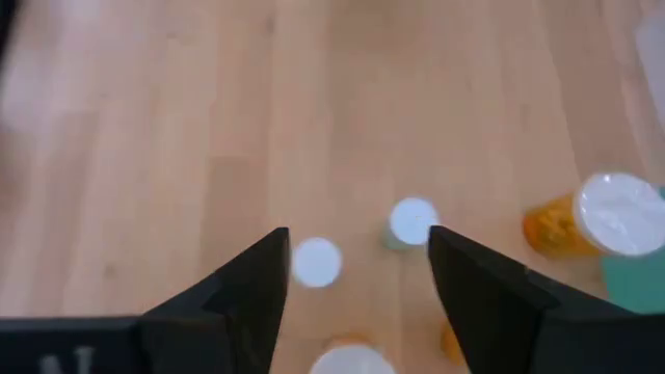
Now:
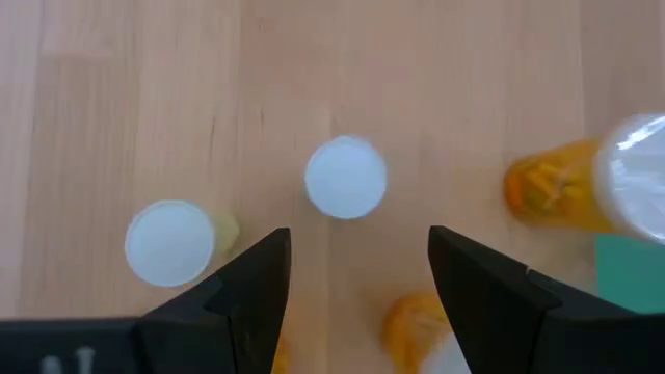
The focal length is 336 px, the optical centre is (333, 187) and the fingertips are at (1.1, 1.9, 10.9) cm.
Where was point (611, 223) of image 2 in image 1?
[595, 247]
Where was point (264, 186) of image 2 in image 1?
[355, 235]
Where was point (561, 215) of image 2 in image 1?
[564, 244]
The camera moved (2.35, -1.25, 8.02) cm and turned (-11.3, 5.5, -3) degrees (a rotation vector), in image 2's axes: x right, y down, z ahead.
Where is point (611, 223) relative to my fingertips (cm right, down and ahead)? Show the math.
Same point in image 1: (595, 247)
Lens distortion: small
With the camera's turn undone = (595, 247) rotated by (11.3, -5.5, 3) degrees = (541, 190)
Parallax in x = 541 - 611 = -70 px
Pixels from centre = 541 - 333 = 208 px
Depth = (focal length × move right - pixels from centre × move ahead) / parallax = (336 × 2.35 - 208 × 8.02) / (-70) = (789.6 - 1668.16) / (-70) = -878.56 / (-70) = 12.6 cm
Right of the camera = (x - centre x) × depth / focal length = (611 - 333) × 12.6 / 336 = 10.4 cm
Down from the camera = (y - centre y) × depth / focal length = (223 - 187) × 12.6 / 336 = 1.3 cm
Offset = (right, down, depth) - fingertips = (10.4, 1.3, 12.6) - (1.1, 1.9, 10.9) = (9.3, -0.6, 1.7) cm
Between the fingers? no
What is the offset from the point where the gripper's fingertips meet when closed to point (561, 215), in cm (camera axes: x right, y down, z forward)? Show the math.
Same point in image 1: (564, 244)
Lens distortion: small
With the camera's turn undone = (564, 244) rotated by (11.3, -5.5, 3) degrees = (515, 186)
Parallax in x = 515 - 561 = -46 px
Pixels from centre = 515 - 333 = 182 px
Depth = (focal length × move right - pixels from centre × move ahead) / parallax = (336 × 2.35 - 182 × 8.02) / (-46) = (789.6 - 1459.64) / (-46) = -670.04 / (-46) = 14.6 cm
Right of the camera = (x - centre x) × depth / focal length = (561 - 333) × 14.6 / 336 = 9.9 cm
Down from the camera = (y - centre y) × depth / focal length = (215 - 187) × 14.6 / 336 = 1.2 cm
Offset = (right, down, depth) - fingertips = (9.9, 1.2, 14.6) - (1.1, 1.9, 10.9) = (8.8, -0.7, 3.7) cm
Between the fingers? no
